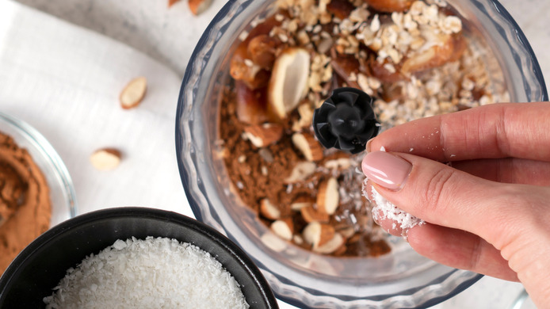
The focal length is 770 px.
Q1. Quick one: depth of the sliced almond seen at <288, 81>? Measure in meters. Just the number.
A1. 0.245

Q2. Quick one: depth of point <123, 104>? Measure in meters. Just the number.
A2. 0.263

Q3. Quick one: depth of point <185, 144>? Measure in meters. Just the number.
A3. 0.238

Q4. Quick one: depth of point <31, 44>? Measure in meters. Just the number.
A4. 0.263

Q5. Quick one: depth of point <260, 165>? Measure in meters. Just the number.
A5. 0.248

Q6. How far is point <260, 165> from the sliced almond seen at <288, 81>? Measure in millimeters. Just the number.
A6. 28

